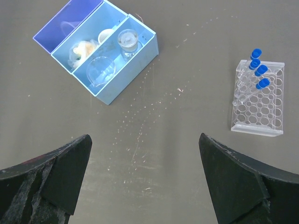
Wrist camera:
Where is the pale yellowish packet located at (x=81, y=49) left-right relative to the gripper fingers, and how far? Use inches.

5.8 in to the left.

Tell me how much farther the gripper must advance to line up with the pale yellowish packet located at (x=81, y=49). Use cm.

29.2 cm.

